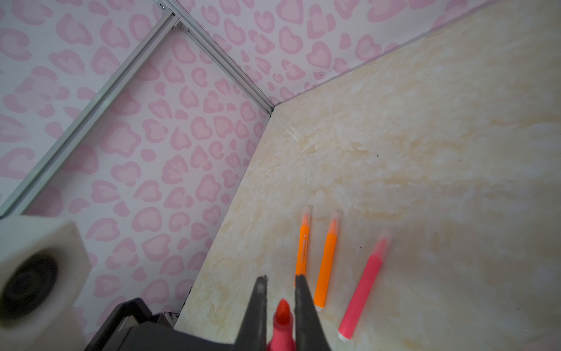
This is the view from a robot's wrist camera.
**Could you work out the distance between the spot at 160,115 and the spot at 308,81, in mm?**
459 millimeters

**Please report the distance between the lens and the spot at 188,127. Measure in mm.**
624 millimeters

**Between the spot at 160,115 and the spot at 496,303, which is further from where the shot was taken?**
the spot at 160,115

